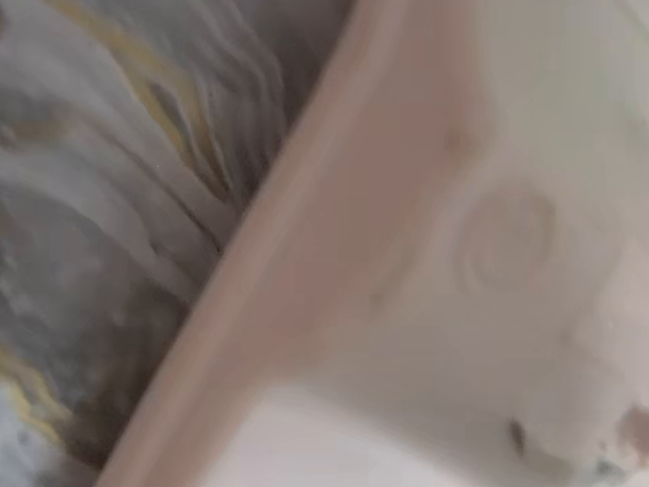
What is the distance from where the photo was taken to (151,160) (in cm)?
8.7

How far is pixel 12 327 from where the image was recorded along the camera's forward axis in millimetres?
82

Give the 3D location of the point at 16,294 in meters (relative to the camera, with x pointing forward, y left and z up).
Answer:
(0.082, 0.039, -0.006)

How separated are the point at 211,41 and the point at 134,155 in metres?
0.017

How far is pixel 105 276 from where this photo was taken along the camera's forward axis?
8.7 centimetres

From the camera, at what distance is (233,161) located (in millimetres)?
92

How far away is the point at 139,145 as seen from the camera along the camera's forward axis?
0.280 feet

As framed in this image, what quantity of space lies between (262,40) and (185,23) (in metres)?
0.011

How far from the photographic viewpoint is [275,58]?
9.2 centimetres

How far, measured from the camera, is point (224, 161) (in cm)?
9.2

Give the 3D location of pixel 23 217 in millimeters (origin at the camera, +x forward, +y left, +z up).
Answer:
(80, 37, 3)

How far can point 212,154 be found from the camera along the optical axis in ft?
0.297

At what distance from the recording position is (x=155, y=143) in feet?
0.283

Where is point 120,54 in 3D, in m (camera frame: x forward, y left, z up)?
(0.082, 0.025, 0.021)
